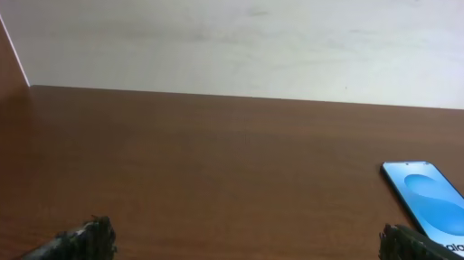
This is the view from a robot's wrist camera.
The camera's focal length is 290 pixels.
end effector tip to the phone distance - 322 mm.
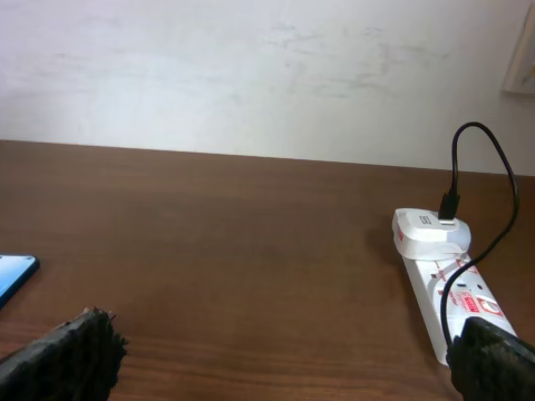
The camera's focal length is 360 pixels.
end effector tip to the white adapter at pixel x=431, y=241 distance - 287 mm.
